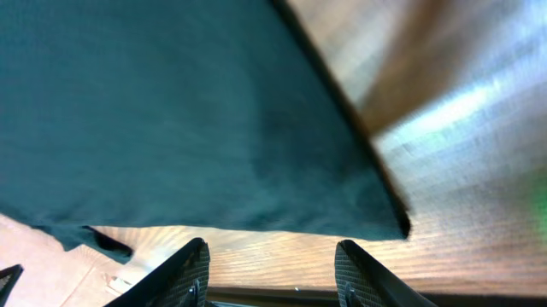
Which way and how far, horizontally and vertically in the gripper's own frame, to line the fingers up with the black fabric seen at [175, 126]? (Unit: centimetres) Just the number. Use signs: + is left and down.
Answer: (4.1, -3.2)
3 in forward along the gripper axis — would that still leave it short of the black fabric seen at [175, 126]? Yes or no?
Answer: no
